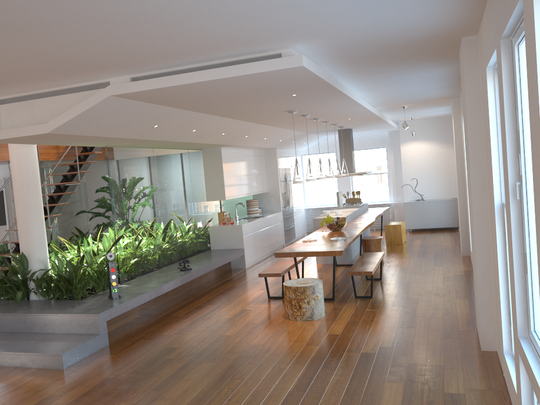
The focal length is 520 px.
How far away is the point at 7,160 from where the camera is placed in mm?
8303

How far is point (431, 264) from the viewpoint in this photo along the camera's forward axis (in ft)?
27.9

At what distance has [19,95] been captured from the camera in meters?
5.16

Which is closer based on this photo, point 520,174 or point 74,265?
point 520,174

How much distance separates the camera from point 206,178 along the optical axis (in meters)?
9.75

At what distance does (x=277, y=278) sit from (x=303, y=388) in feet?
14.4

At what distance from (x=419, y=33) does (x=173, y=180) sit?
5.37 meters

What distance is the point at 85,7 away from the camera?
289 centimetres

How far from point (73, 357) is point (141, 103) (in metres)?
2.61

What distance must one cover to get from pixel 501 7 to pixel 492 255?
230 cm

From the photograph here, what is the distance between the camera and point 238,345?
527 centimetres

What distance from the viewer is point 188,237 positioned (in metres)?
9.04

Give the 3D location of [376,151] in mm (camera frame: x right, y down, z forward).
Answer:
(2826, -1343, 13886)

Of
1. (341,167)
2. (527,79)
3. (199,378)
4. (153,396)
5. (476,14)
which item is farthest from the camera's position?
(341,167)

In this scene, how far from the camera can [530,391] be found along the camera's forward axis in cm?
300

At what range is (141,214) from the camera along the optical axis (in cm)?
769

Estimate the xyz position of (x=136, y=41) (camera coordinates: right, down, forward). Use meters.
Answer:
(-0.94, -1.13, 3.65)

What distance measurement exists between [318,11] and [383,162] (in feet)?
35.6

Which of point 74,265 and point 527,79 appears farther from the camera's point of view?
point 74,265

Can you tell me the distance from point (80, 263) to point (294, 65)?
448 cm

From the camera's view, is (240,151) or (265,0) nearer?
(265,0)

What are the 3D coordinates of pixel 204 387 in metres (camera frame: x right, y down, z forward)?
(-0.54, 1.52, 4.27)

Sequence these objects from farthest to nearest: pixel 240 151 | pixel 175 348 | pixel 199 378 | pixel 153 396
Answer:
pixel 240 151, pixel 175 348, pixel 199 378, pixel 153 396
